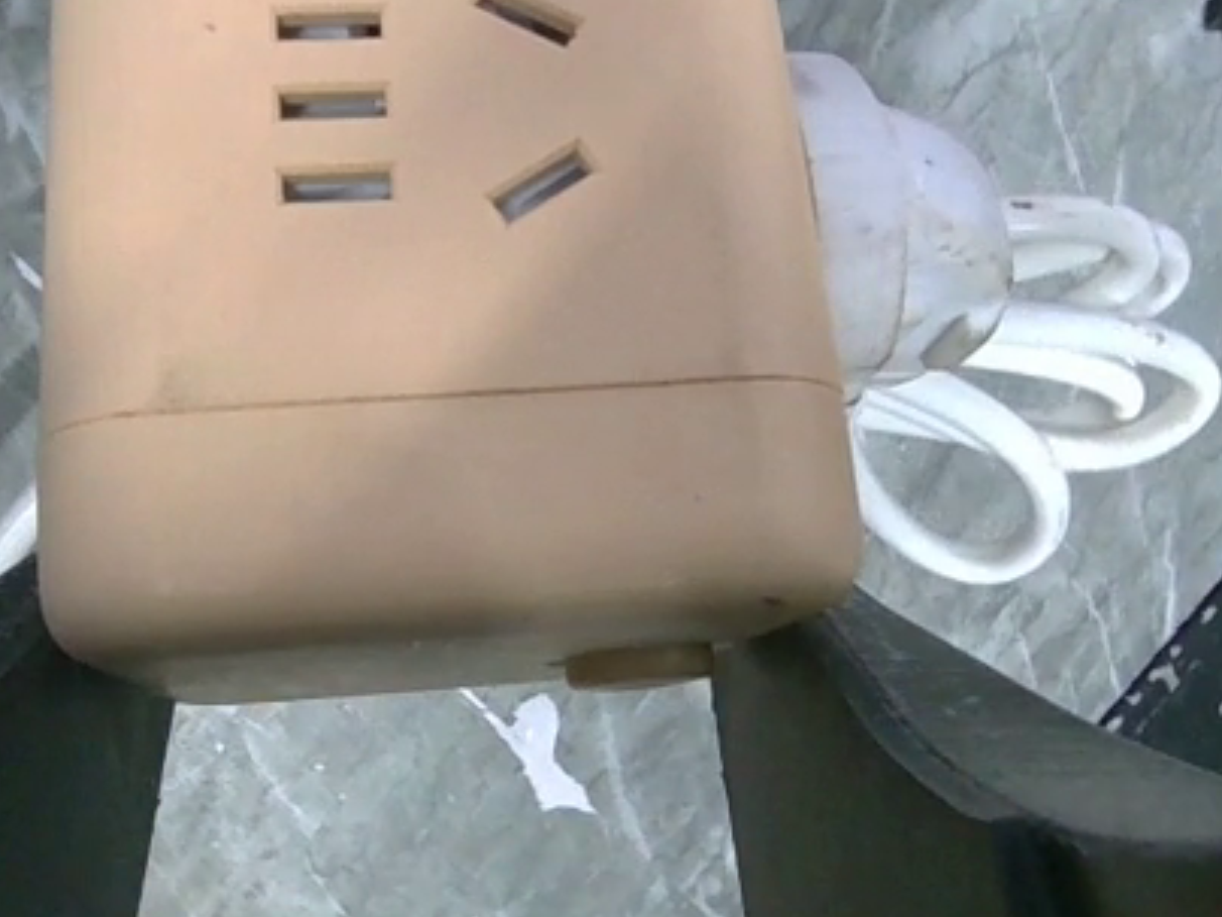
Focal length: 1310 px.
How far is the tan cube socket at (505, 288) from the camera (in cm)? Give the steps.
Physical span ≈ 5.3 cm
Endpoints: (45, 296), (823, 284)
Span in the image = sqrt((823 - 45)^2 + (296 - 284)^2) = 778 px
Distance from the camera = focal length * physical span / span in the image = 1310 * 5.3 / 778 = 8.9 cm
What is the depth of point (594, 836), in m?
0.30
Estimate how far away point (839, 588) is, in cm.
9.0
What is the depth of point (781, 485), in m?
0.09
